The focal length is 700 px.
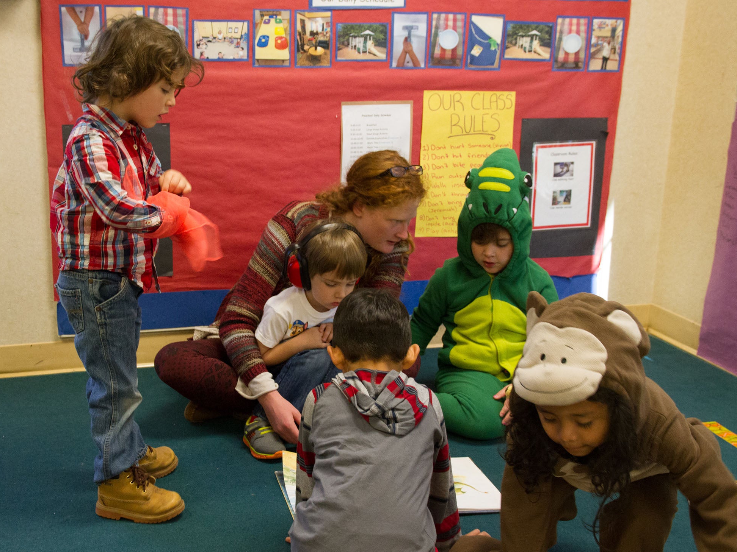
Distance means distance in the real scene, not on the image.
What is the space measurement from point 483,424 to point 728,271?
1.28 meters

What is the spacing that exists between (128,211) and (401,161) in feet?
2.90

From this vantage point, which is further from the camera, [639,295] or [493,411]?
[639,295]

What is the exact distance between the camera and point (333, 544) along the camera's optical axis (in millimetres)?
1201

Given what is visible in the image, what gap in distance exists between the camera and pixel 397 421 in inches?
49.1

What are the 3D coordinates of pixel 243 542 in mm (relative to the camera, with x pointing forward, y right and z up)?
(1613, -289, -615)

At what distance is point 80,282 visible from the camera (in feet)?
5.09

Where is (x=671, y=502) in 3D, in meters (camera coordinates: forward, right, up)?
(1.37, 0.60, -0.44)

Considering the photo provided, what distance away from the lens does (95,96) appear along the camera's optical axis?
1.55 m

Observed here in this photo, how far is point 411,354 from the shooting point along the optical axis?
1358mm

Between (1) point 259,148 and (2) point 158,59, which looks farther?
(1) point 259,148

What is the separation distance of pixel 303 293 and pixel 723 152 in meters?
1.76

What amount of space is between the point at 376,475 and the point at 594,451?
398 mm

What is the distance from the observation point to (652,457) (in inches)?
48.8

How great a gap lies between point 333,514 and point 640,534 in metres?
0.63

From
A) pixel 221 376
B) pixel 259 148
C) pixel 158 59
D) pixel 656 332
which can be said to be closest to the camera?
pixel 158 59

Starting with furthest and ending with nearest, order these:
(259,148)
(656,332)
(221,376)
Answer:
(656,332)
(259,148)
(221,376)

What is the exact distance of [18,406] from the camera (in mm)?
2228

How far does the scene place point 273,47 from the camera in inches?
94.5

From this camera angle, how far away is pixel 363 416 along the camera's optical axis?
1.25 meters

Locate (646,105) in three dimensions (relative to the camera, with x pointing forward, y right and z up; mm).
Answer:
(2876, 1144, 703)

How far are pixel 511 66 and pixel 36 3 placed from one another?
1656 millimetres

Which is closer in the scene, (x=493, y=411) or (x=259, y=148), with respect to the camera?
(x=493, y=411)
